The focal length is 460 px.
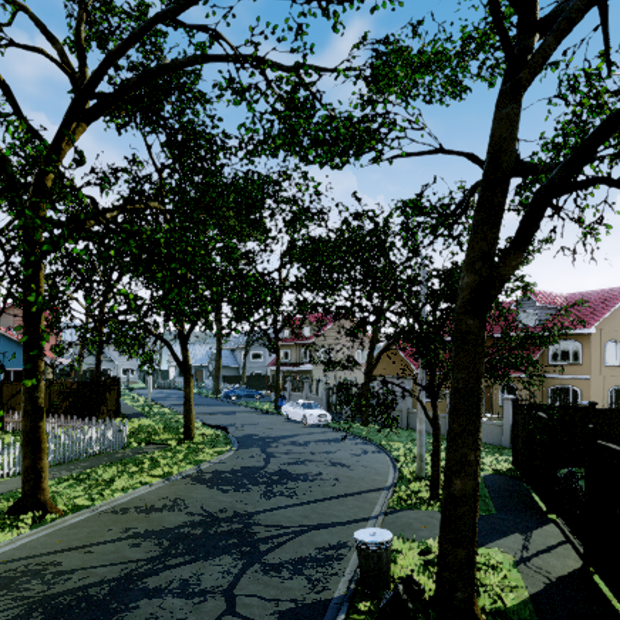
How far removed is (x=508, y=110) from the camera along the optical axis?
7.11 m

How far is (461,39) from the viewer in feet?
38.6

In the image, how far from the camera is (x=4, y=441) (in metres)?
17.9

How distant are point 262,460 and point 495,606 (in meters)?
12.0

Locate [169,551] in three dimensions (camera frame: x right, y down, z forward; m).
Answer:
(-2.84, 4.90, 8.65)

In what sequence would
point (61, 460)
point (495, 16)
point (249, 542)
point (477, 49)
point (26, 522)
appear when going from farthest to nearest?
point (61, 460) > point (477, 49) > point (26, 522) > point (249, 542) > point (495, 16)

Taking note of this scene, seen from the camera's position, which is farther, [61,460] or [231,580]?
[61,460]

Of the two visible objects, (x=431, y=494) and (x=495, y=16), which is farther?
(x=431, y=494)

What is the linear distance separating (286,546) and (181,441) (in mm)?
13015

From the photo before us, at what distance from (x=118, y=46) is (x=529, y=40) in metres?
7.91

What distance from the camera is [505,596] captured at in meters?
7.18

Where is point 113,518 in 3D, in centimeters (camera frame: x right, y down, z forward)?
(-480, 510, 1043)

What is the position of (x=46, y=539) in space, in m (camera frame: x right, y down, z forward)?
(-5.62, 4.91, 9.03)

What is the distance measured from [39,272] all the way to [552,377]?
3130cm

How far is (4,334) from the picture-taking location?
31700mm

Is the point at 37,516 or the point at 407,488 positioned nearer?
the point at 37,516

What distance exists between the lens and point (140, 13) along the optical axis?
12.7 m

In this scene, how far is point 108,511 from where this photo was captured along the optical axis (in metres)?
11.0

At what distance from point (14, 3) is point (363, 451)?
62.6ft

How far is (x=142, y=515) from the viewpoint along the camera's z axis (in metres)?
10.7

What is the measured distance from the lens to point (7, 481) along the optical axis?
12893 millimetres

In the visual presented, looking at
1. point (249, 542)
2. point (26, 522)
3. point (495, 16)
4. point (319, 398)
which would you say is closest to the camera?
point (495, 16)

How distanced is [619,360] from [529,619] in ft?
97.8
